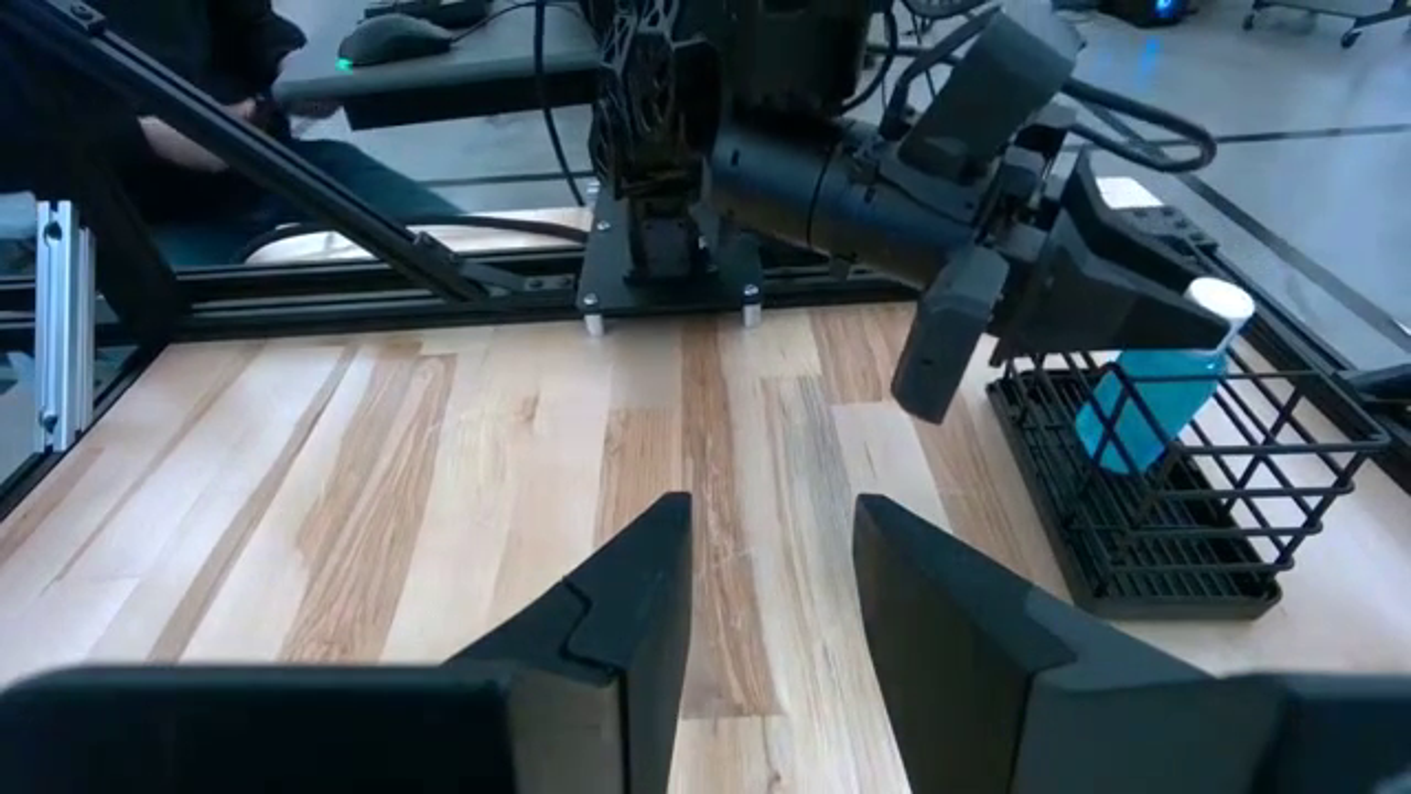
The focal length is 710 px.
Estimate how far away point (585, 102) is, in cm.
82.9
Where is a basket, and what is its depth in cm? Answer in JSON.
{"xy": [1178, 537], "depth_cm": 29.6}
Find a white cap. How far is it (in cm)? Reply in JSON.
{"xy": [1218, 296], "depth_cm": 26.2}
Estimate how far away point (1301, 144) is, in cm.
283.8
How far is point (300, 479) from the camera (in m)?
0.39
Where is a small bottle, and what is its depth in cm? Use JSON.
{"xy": [1173, 398], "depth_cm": 29.0}
